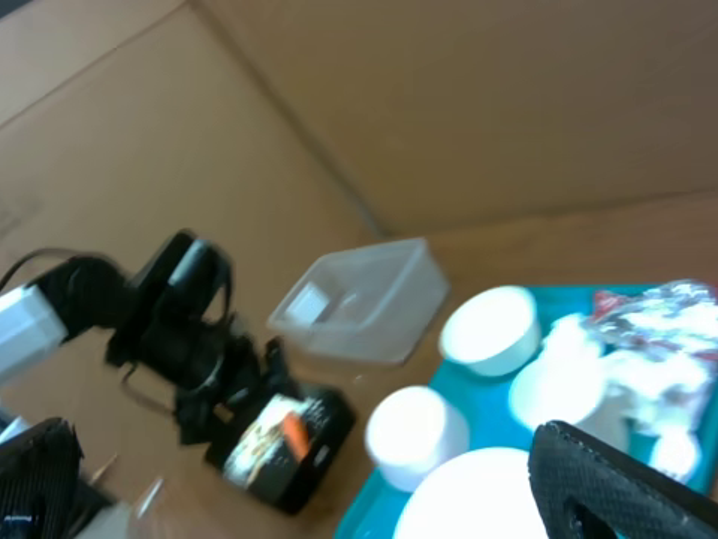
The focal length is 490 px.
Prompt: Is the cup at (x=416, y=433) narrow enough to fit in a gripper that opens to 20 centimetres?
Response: Yes.

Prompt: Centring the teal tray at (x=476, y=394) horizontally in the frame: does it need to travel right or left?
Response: Left.

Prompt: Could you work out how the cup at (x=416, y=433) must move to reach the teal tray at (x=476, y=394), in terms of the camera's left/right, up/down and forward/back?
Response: 8.4 centimetres to the right, then 2.6 centimetres up, then 5.7 centimetres forward.

